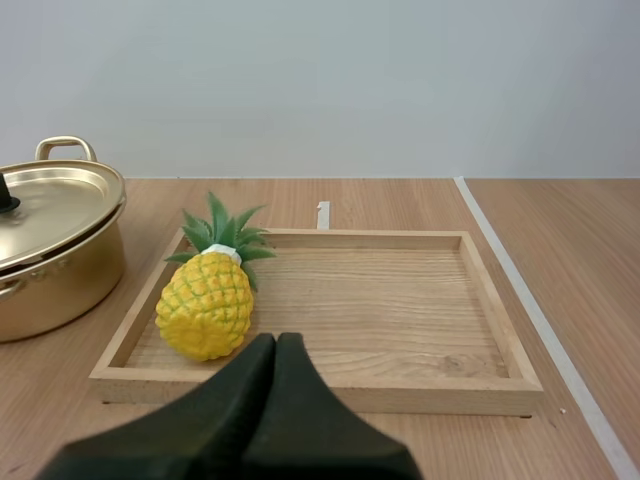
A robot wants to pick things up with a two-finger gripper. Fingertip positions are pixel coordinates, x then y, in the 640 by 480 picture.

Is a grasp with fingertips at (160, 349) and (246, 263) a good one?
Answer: Yes

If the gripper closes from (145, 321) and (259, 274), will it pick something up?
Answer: Yes

